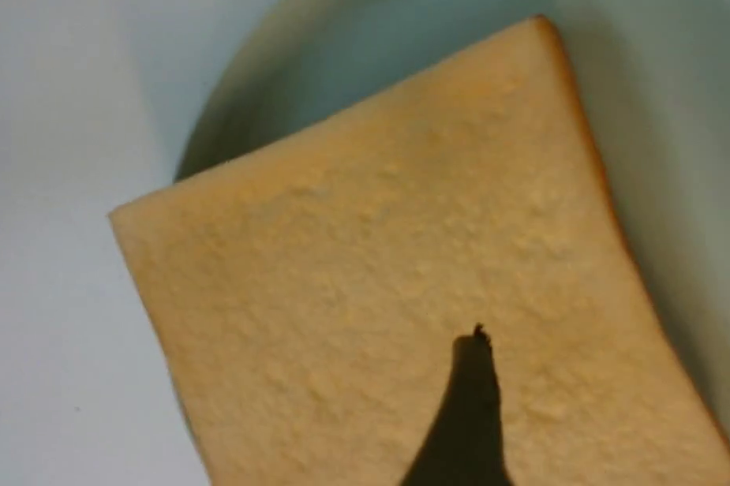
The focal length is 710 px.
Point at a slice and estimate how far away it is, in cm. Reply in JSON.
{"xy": [413, 224], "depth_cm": 18.3}
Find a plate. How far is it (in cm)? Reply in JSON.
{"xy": [715, 17], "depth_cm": 18.2}
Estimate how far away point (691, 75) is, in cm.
18.7
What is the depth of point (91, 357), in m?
0.25
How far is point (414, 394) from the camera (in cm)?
18.1
